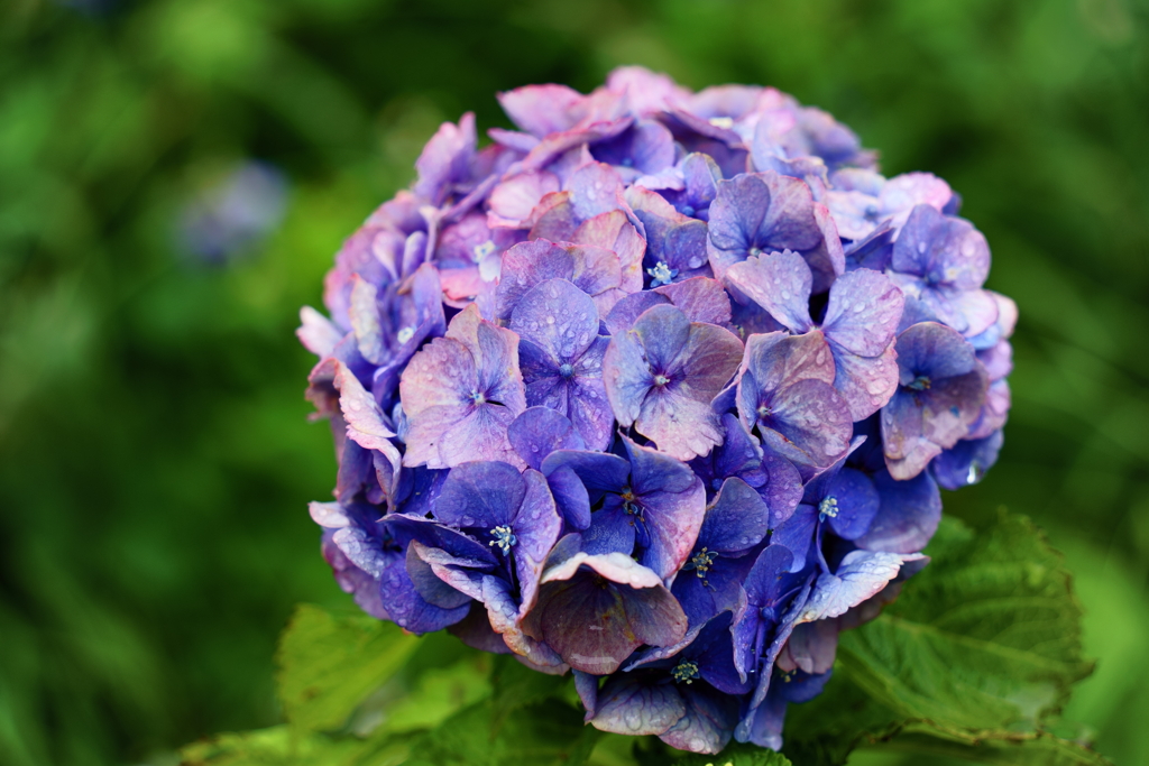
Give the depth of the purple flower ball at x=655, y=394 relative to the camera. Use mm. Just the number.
286

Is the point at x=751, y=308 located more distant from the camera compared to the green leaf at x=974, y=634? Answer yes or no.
No

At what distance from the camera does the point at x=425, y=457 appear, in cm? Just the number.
29.4

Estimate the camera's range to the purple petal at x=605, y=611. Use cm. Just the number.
28.5

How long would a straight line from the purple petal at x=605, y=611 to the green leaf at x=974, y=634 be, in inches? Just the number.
4.9

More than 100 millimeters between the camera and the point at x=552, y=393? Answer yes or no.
Yes

